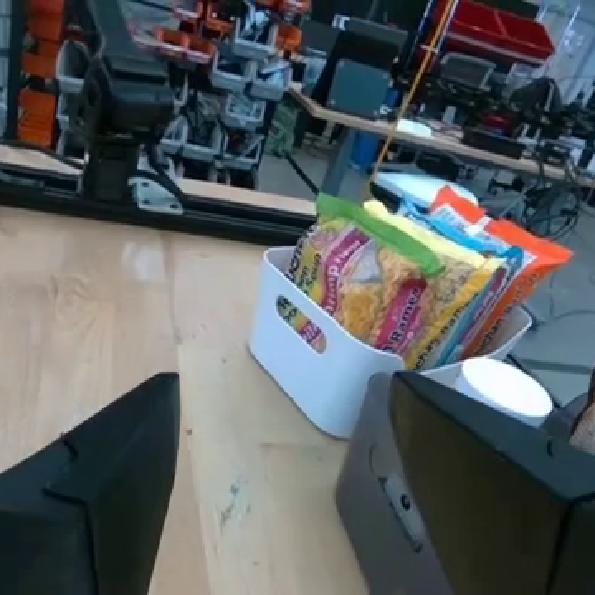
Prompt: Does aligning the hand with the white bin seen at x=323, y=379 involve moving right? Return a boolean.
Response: True

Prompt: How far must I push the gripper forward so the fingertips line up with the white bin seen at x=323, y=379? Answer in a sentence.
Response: To be level with the white bin seen at x=323, y=379, the gripper must still advance 224mm.

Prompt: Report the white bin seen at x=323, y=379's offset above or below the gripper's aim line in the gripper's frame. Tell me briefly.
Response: Move 121mm down.

